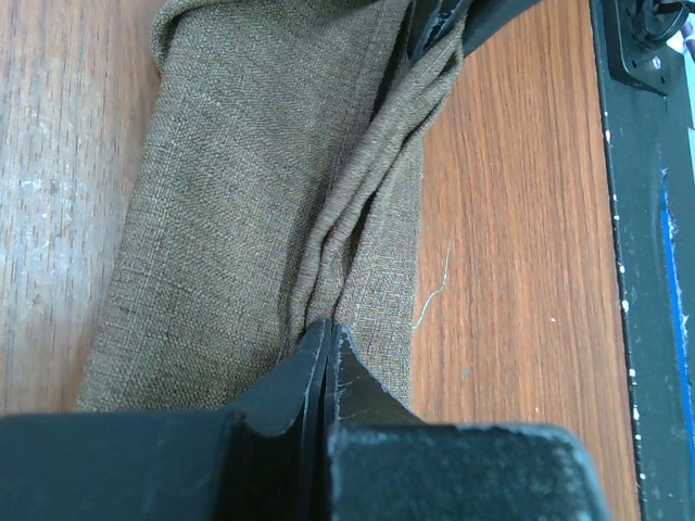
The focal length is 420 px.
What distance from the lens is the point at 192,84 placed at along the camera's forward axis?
12.8cm

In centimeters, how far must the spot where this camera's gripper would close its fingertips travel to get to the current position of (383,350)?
2.2

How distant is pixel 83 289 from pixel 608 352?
0.272m

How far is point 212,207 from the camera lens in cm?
13.0

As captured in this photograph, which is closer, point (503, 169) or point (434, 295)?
point (434, 295)

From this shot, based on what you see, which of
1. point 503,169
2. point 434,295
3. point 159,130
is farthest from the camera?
point 503,169

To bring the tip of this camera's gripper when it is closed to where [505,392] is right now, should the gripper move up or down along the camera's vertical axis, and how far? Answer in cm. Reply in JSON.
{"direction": "down", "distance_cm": 3.8}

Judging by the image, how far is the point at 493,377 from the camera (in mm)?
202

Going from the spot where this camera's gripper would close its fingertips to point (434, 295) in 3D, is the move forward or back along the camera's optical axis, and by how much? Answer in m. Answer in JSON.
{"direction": "forward", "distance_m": 0.042}

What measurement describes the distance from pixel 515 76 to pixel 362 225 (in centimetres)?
15.8

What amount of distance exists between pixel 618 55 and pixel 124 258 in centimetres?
33.6

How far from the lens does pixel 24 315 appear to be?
114 mm

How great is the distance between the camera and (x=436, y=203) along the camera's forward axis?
197 mm

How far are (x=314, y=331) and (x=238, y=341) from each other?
0.025 metres

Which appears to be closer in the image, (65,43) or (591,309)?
(65,43)

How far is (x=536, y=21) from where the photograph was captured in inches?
10.28

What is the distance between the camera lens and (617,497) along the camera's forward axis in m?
0.240

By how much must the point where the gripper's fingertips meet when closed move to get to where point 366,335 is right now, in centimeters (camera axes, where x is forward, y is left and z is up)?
(0.5, -1.3, -0.2)

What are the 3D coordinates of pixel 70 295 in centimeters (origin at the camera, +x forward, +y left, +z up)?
(12.0, 8.2, -0.9)

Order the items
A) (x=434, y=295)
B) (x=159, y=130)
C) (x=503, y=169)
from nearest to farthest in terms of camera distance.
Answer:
1. (x=159, y=130)
2. (x=434, y=295)
3. (x=503, y=169)

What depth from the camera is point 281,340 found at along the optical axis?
0.477ft

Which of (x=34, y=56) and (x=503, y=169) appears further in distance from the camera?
(x=503, y=169)

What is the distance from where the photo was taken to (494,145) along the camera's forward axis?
0.735 feet

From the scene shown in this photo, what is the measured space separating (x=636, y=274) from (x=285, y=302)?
0.820 ft

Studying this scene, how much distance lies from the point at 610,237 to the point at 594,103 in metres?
0.092

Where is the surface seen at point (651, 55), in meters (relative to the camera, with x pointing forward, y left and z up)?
(0.313, -0.222, 0.156)

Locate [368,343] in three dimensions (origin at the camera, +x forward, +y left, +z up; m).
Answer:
(0.154, -0.005, -0.029)
